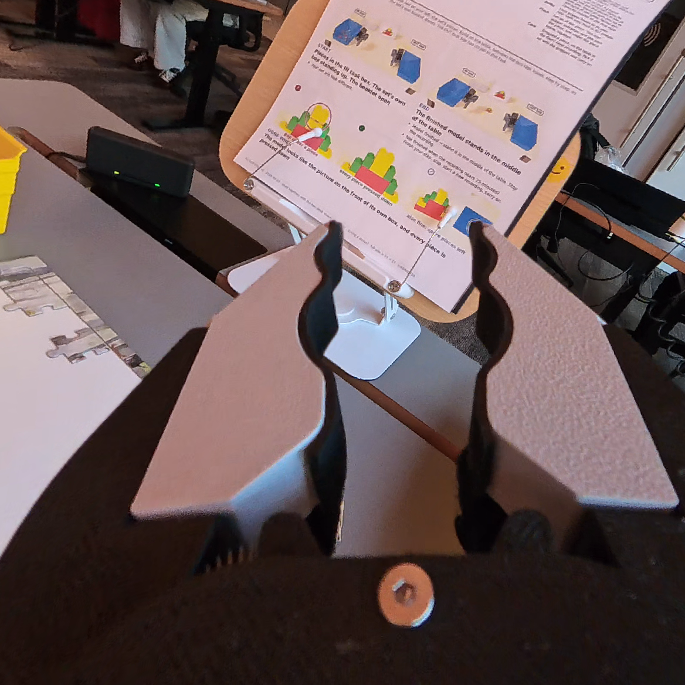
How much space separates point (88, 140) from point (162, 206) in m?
0.120

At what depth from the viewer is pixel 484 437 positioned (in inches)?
2.87

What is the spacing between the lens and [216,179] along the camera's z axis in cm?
225.3

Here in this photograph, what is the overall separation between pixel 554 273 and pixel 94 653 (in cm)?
288.7

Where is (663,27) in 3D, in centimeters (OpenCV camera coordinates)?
(250.1, -244.5, 298.3)

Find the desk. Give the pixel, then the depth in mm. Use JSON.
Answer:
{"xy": [107, 251], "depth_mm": 565}

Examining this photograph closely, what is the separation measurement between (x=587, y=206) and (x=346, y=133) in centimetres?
121.9

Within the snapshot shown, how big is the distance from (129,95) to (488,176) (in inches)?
109.96

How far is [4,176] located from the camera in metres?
0.483

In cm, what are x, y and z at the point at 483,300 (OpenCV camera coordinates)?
(3.3, -1.0, 10.2)

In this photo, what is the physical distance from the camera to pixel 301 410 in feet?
0.264

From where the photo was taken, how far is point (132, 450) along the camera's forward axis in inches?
3.10

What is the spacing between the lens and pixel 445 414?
1.800 ft

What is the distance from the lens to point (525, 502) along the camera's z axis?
0.231ft

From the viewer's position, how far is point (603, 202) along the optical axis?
1.374 metres
